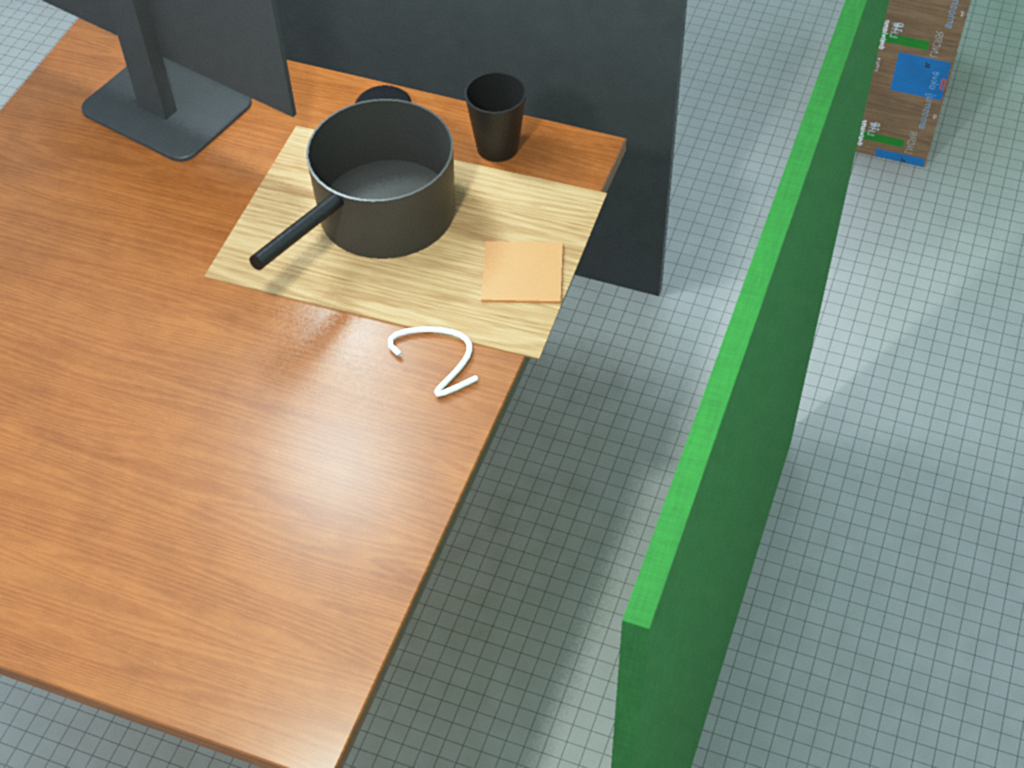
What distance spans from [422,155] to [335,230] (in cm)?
19.2

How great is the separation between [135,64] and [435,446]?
76.8 centimetres

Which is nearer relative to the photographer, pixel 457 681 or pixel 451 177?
pixel 451 177

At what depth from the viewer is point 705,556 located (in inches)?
53.00

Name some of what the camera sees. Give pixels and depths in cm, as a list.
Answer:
- monitor (198, 44): 203.6 cm
- tile (522, 272): 197.7 cm

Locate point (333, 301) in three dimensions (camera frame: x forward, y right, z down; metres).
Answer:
(1.960, -0.240, -0.111)

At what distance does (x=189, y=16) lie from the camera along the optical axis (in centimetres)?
200.0

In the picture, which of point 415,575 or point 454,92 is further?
point 454,92

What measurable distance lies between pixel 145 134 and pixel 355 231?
1.365 ft

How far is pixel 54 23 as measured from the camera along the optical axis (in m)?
3.335

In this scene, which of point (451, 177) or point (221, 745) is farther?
point (451, 177)

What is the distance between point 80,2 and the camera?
2.138 meters

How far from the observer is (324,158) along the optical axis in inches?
80.53

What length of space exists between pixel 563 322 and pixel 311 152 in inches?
34.27

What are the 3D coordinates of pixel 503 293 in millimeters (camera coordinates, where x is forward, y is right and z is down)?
(1955, -11, -121)

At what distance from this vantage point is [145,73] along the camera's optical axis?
6.951 feet

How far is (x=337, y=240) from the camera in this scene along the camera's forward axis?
6.596 feet

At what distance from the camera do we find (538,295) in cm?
195.1
